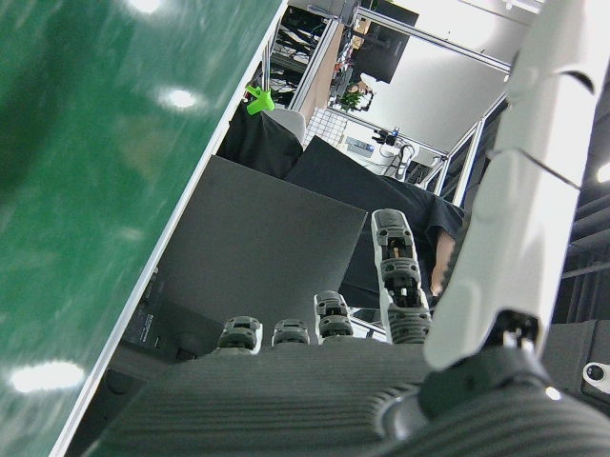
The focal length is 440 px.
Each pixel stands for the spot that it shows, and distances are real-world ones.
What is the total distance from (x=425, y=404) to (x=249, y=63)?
0.26 m

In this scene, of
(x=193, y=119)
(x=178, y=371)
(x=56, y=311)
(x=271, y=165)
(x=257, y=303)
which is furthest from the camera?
(x=271, y=165)

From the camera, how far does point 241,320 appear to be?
18.5cm

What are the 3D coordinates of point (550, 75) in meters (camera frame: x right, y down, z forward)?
(0.045, -0.029, 0.082)

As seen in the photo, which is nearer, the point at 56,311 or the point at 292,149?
the point at 56,311

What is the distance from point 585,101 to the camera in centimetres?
8.1

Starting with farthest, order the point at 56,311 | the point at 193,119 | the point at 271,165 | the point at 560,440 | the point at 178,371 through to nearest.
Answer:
the point at 271,165
the point at 193,119
the point at 56,311
the point at 178,371
the point at 560,440

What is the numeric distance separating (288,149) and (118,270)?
1.21 m

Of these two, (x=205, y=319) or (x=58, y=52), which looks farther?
(x=205, y=319)

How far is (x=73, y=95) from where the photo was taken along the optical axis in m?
0.12

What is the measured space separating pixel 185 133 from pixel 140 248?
63 mm

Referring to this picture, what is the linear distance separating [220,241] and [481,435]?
53.6 centimetres

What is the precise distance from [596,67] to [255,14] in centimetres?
22.5

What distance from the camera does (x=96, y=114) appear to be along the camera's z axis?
13.7 cm

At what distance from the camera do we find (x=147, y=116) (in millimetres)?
173

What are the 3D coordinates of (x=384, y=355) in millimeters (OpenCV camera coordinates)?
(18, 29, 102)

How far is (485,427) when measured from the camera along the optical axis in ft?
0.23

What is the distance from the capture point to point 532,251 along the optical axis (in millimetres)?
76

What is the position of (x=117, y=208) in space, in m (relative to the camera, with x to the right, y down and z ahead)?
(-0.078, -0.010, 0.182)

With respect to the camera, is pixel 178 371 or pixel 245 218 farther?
pixel 245 218

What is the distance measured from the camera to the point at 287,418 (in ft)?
0.27

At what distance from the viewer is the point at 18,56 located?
0.317 ft

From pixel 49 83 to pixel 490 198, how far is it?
0.350ft
